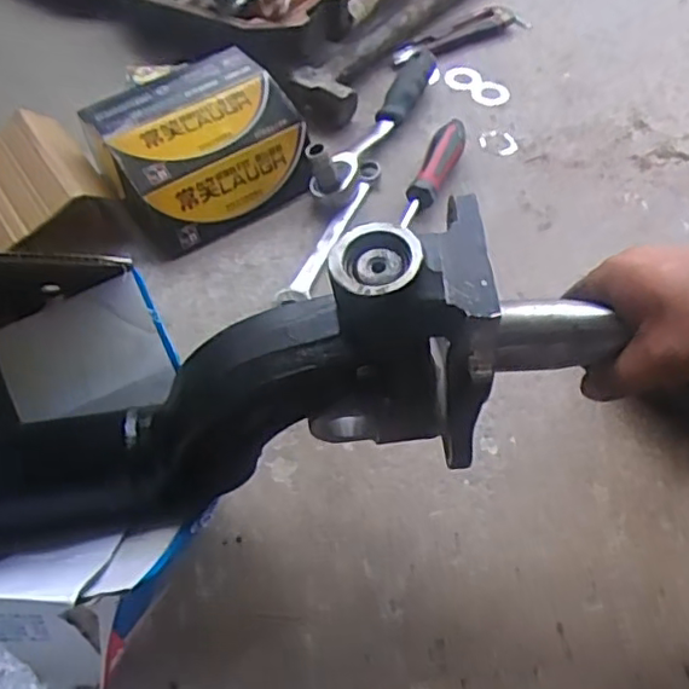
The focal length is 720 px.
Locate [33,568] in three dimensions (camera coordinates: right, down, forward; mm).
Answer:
(-186, 134, 430)

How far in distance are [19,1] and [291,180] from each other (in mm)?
449

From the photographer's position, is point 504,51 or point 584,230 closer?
point 584,230

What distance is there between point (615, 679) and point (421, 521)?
0.155 m

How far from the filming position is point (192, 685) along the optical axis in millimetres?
444

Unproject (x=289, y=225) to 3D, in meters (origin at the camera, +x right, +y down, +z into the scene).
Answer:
(-0.052, -0.112, 0.674)

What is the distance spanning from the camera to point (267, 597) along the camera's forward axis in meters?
0.480

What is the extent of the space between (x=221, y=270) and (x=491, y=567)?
34.1 centimetres

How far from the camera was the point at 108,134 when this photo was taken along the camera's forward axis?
65.4 cm

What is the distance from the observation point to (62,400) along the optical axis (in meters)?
0.488

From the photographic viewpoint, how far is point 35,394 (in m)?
0.487

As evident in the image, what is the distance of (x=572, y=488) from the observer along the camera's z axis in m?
0.528

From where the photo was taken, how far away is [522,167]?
72.5 cm

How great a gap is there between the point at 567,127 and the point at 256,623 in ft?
1.909

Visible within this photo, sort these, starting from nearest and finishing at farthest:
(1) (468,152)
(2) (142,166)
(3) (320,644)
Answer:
(3) (320,644), (2) (142,166), (1) (468,152)

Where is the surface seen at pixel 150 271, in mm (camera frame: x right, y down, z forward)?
(-174, -66, 643)

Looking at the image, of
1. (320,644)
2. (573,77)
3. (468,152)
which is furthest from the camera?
(573,77)

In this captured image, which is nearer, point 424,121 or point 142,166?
point 142,166

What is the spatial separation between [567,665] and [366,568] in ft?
0.459

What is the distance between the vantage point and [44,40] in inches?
32.96

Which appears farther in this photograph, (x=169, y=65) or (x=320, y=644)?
(x=169, y=65)

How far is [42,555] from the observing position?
0.440 meters

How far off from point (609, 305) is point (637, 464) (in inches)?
7.79
